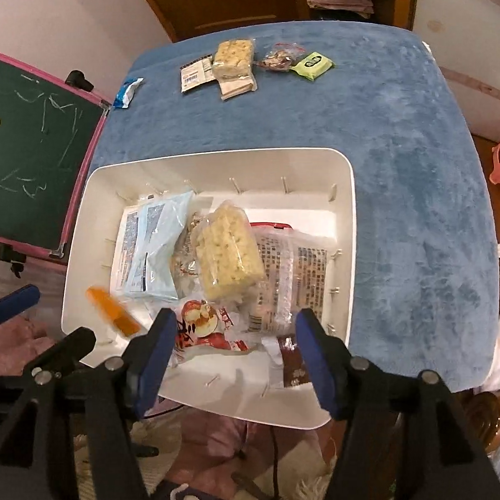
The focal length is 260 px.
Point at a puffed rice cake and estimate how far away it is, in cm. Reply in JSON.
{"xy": [227, 256], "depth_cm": 22.0}
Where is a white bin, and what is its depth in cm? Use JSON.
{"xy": [218, 155], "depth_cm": 24.6}
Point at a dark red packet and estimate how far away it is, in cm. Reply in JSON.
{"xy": [294, 360], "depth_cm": 22.9}
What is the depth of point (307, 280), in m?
0.230
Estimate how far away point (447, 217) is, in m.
0.234
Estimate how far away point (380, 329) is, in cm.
23.7
